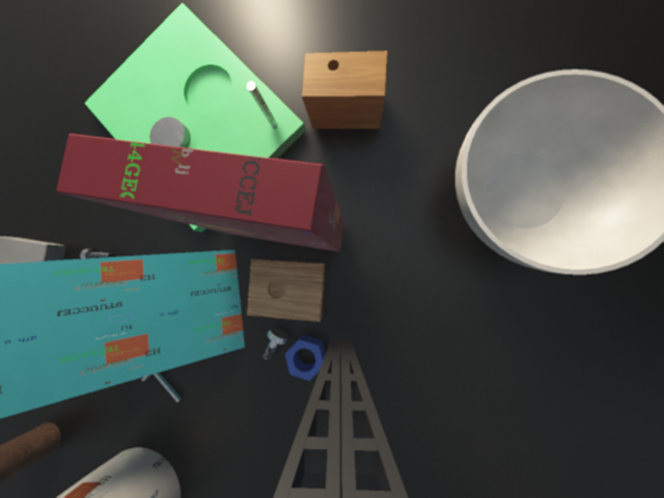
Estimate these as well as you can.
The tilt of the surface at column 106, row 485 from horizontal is 87 deg.
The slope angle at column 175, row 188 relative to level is 0 deg.
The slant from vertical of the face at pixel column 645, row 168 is 19 deg.
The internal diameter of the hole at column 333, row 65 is 10 millimeters.
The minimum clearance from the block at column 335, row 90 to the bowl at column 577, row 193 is 71 millimeters.
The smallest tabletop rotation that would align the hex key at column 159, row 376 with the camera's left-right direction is 44 deg.
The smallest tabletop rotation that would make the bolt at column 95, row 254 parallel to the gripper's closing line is 3 deg.
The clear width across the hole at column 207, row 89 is 54 millimeters.
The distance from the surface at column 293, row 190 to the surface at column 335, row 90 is 151 millimeters.
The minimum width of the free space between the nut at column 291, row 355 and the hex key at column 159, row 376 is 121 millimeters.
